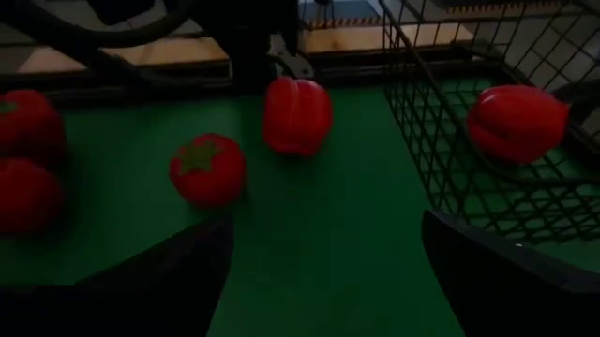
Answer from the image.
What advance is still needed to bring the fingertips level with the round red tomato at (32, 197)?
Roughly 129 mm ahead of the tips.

is the round red tomato at (32, 197) on the gripper's right side
Nope.

